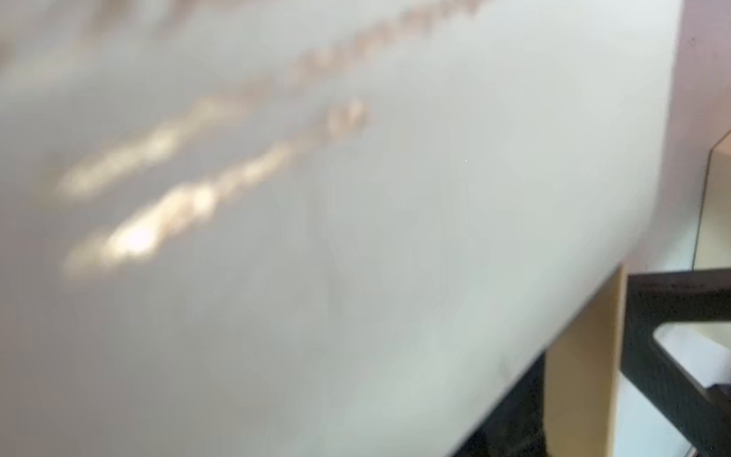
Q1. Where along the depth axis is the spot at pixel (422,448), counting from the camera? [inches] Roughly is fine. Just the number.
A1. 3

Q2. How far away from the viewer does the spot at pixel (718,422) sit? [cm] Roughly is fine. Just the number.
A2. 15

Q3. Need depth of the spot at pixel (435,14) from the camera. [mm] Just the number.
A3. 46

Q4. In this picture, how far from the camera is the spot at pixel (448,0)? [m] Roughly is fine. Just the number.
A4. 0.05

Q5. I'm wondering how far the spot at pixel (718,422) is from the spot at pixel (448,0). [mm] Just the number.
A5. 146

